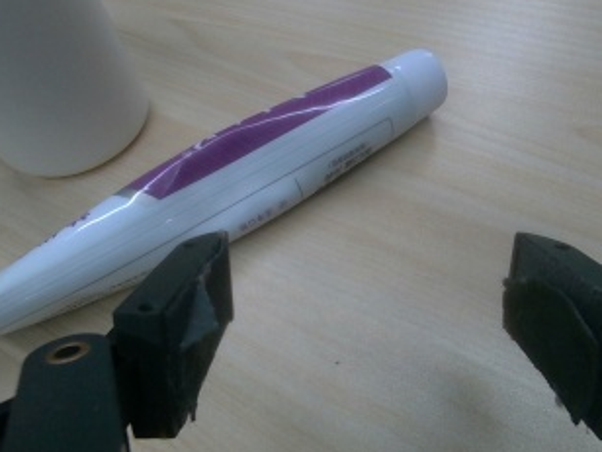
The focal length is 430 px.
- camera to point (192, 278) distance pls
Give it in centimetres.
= 7.7
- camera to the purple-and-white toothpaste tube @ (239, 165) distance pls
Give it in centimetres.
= 15.0
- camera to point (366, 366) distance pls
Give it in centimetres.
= 13.0
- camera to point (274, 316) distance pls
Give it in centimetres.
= 14.4
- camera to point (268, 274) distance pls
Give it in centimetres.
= 15.3
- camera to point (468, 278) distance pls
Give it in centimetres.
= 14.1
